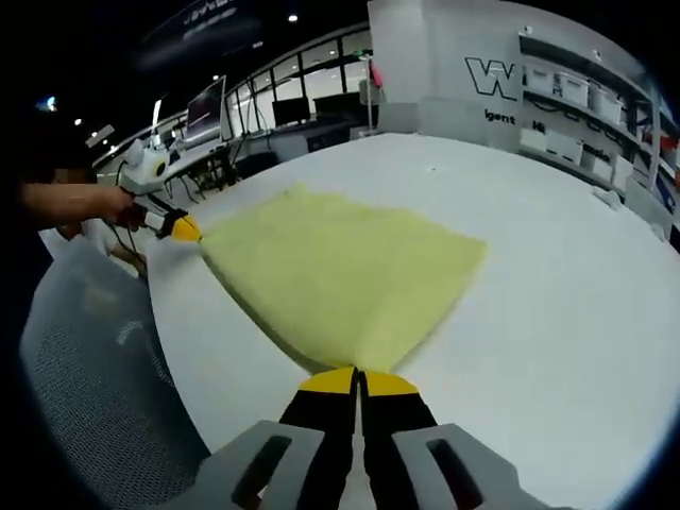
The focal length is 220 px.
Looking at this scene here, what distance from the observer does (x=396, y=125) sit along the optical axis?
2.084 m

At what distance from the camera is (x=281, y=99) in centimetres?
379.5

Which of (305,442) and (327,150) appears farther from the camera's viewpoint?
(327,150)

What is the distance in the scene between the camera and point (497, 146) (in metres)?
1.810

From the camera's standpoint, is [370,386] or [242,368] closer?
[370,386]

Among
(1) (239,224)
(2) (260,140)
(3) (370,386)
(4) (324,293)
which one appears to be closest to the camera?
(3) (370,386)

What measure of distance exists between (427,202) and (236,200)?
16.16 inches

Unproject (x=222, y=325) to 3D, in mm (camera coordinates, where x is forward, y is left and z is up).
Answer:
(185, 125, -58)

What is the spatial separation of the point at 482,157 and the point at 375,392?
0.782m

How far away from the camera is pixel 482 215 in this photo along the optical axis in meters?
0.294

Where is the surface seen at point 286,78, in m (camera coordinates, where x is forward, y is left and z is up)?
(3.377, 1.407, 3.992)

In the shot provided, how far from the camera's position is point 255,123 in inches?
181.61

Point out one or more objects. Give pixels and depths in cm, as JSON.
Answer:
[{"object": "garment", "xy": [345, 276], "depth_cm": 20.6}]

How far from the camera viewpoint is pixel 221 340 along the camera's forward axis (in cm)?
17.2

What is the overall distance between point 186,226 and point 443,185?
0.449 m

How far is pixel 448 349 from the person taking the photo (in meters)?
0.149

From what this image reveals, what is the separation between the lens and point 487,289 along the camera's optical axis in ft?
0.613
